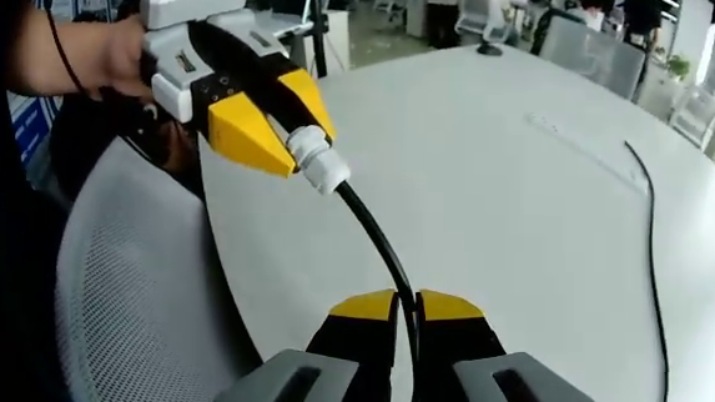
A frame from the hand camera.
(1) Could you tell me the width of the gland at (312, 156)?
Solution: 1.8 centimeters
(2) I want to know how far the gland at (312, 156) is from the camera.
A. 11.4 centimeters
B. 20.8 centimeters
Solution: A
